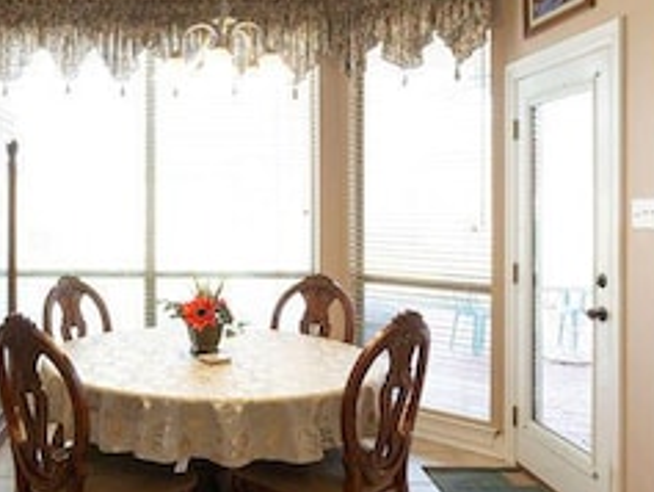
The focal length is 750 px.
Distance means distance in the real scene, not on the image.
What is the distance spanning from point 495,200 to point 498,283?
0.45 metres

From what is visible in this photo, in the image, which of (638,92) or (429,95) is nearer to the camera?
(638,92)

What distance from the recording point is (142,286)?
15.8 ft

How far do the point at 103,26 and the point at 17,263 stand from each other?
1604 mm

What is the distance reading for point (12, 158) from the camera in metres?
4.10

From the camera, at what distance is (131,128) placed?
4.77 metres

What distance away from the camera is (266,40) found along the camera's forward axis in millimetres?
4769

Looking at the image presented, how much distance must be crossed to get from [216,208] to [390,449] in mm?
2517

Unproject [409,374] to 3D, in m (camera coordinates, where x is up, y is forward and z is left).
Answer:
(-0.43, 2.75, -0.24)

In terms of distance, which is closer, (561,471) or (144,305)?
(561,471)

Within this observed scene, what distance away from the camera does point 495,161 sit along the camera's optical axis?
451 cm

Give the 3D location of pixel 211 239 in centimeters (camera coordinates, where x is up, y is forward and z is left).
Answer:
(5, 491, 78)

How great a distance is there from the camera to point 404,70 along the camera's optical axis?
15.4ft

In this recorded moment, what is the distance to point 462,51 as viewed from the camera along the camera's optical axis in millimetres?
4411

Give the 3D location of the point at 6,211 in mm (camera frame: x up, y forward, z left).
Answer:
(201, 4082, 1857)

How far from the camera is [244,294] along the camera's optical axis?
4.95 meters

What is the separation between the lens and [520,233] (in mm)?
4278

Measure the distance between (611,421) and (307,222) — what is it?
6.84 feet

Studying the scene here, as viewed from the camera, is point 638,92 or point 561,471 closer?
point 638,92

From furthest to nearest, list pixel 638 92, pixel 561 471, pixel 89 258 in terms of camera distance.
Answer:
pixel 89 258
pixel 561 471
pixel 638 92

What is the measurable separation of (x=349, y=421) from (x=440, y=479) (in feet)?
5.96

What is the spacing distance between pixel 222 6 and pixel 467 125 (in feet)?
5.08

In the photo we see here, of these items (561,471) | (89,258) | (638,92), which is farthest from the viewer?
(89,258)
